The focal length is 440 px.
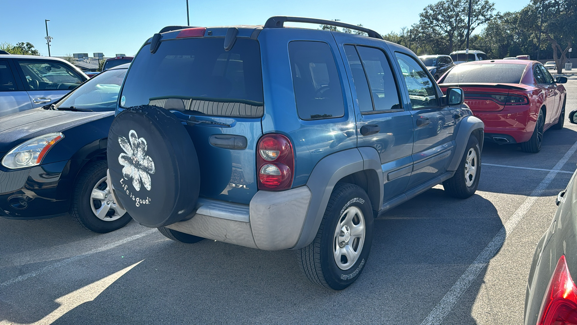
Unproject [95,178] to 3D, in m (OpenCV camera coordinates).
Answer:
(-1.90, 0.16, 4.28)

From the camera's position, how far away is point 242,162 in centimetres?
279

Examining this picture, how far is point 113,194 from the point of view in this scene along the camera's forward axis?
10.9 ft

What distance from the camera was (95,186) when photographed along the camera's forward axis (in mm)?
4316

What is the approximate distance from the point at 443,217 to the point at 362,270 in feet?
5.56

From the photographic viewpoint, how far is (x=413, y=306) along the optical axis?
3.02m

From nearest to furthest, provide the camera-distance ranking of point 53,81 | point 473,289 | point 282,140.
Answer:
point 282,140
point 473,289
point 53,81

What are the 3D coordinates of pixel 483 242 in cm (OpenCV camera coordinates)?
(182, 74, 407)

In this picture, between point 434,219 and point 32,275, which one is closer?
point 32,275

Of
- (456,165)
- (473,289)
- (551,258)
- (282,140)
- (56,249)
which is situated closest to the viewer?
(551,258)

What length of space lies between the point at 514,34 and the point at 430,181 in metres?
59.0

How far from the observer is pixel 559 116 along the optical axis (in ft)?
32.6

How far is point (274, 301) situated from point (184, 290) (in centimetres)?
71

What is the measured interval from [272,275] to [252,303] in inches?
17.4

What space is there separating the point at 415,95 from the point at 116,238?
3.27 m

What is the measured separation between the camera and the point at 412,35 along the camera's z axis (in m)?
59.4

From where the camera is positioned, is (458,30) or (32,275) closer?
(32,275)

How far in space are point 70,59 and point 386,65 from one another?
40883mm

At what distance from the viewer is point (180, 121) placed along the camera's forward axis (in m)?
3.02

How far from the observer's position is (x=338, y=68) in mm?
3262

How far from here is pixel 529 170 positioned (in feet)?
21.8

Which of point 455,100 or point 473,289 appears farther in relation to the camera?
point 455,100

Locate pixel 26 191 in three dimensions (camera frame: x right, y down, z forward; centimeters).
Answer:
(-239, 26, 397)
